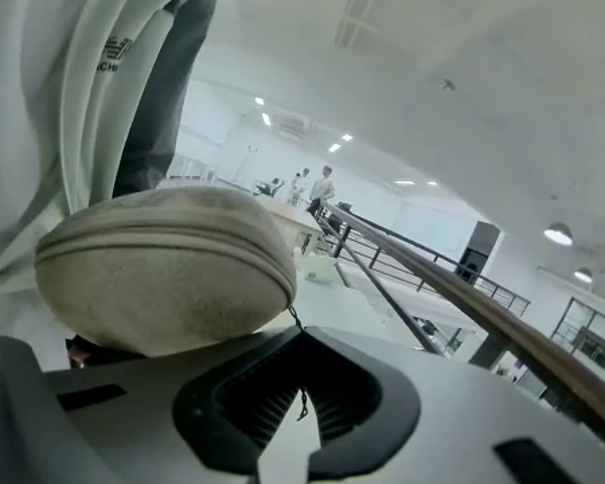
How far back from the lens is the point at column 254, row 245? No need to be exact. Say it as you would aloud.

ten centimetres

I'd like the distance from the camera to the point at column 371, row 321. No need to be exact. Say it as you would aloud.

sixty-eight centimetres

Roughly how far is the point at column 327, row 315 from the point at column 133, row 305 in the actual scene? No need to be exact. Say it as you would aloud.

sixty-one centimetres

